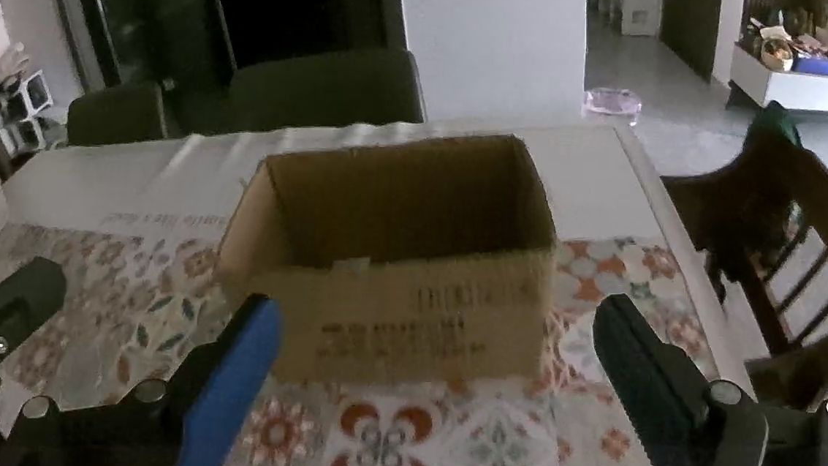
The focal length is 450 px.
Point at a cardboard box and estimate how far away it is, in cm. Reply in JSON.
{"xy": [465, 266], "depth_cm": 26.4}
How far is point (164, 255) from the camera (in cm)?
50.7
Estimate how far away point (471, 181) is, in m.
0.40
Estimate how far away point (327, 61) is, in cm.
75.9
